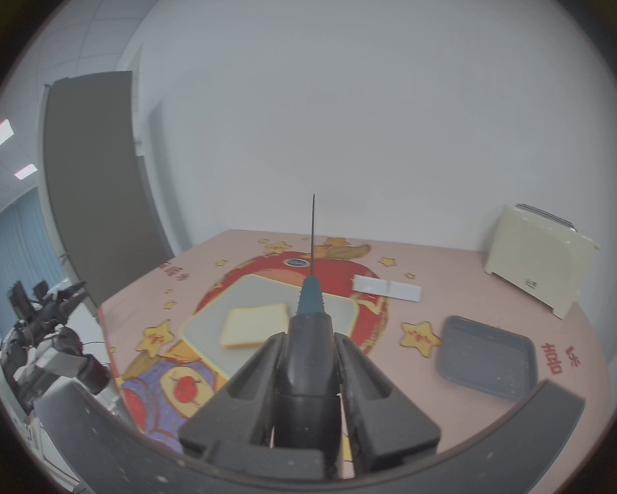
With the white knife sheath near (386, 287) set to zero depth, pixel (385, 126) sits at 2.8 in.
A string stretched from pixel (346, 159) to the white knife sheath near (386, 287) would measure 14.1 in.
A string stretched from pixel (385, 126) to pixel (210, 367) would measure 22.3 in.
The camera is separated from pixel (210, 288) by 12.1 in.
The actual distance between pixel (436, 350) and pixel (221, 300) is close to 13.4 in.
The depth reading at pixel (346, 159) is 17.3 in.
